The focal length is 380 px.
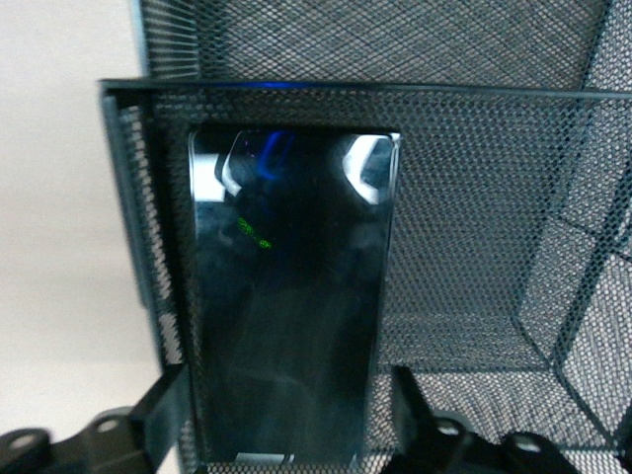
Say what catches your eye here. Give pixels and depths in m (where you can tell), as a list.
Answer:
- long black phone (291, 295): 0.153 m
- black mesh basket (474, 198)

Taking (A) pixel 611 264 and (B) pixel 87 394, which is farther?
(B) pixel 87 394

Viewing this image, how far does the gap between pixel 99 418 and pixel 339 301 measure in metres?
0.089

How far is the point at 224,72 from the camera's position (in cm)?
24.3

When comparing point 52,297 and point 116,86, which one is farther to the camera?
point 52,297

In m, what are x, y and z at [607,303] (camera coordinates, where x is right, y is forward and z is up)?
(0.178, 0.233, -0.040)

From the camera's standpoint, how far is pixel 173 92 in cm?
11.5

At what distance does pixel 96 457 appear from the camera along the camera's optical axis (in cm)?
9.5

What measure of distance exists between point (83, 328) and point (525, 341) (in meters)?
0.367

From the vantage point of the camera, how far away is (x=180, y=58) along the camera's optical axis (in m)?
0.184

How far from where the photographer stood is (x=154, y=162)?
12.8 centimetres

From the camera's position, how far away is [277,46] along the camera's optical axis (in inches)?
9.43

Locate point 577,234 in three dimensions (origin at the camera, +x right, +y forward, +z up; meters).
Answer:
(0.180, 0.263, 0.003)

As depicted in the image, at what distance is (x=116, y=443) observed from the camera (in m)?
0.101

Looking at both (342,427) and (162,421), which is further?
(342,427)

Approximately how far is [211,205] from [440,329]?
0.263 meters

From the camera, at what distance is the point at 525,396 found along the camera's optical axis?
0.274m

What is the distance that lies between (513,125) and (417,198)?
0.083 meters
